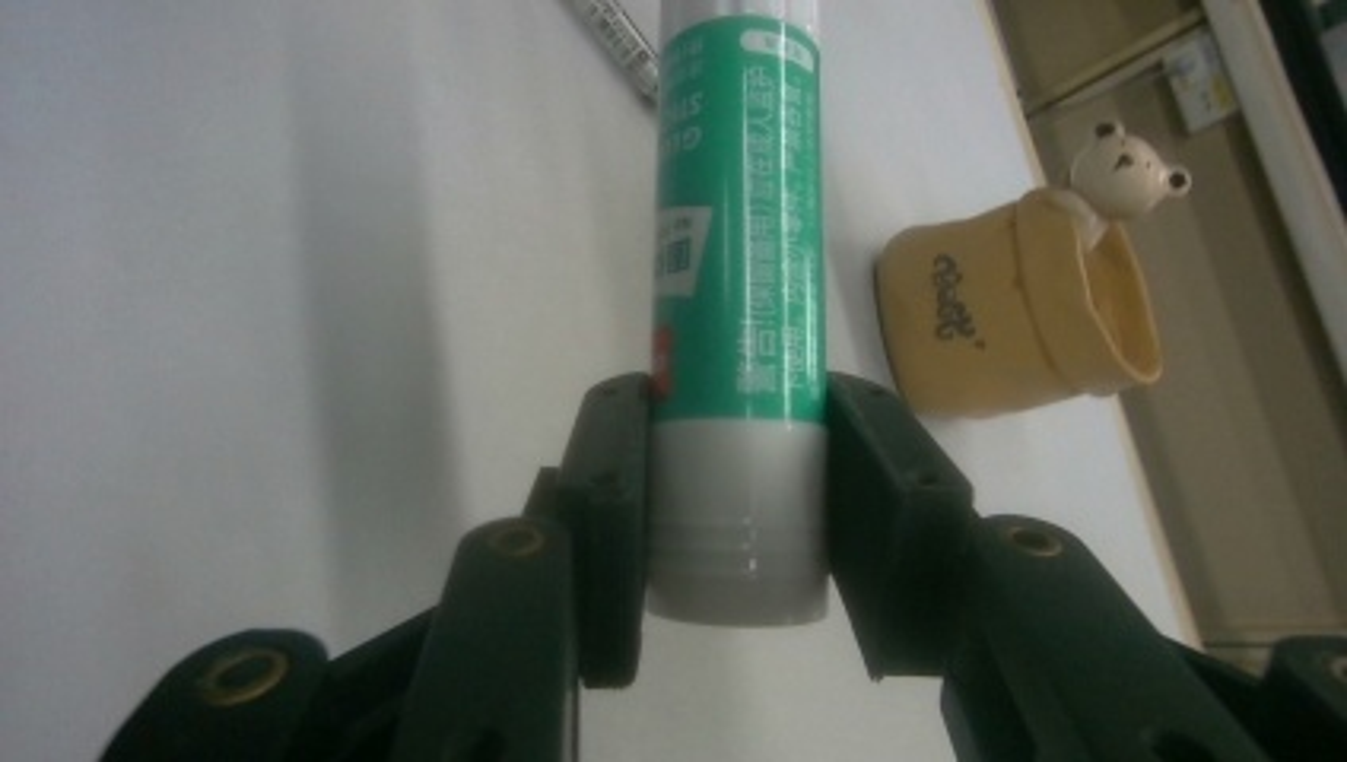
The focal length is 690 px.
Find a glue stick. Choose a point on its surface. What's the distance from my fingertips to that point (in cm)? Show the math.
Where the fingertips would meet: at (726, 421), depth ≈ 11.2 cm
Glue stick: at (741, 360), depth ≈ 7.7 cm
Ahead = object depth - fingertip depth = 7.7 - 11.2 = -3.5 cm
Right of the fingertips ≈ -0.1 cm
Down from the fingertips ≈ -0.9 cm
Distance = √(ahead² + right² + down²) = √((-3.5)² + (-0.1)² + (-0.9)²) = 3.6 cm
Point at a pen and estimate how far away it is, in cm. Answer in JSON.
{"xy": [624, 39], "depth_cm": 21.3}
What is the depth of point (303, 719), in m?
0.049
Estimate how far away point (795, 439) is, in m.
0.077
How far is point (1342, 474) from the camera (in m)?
1.242
